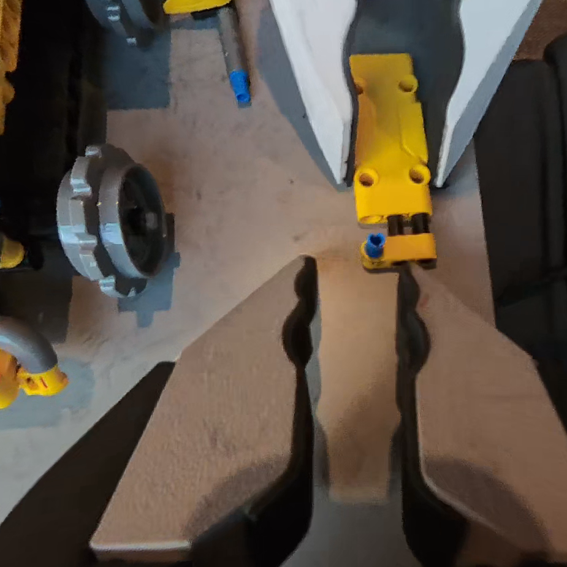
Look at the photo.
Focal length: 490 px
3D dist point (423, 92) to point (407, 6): 0.03m.
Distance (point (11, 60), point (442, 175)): 0.12m.
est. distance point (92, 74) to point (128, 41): 0.02m.
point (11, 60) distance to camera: 0.15m.
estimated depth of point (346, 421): 0.14m.
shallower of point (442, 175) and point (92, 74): Point (442, 175).
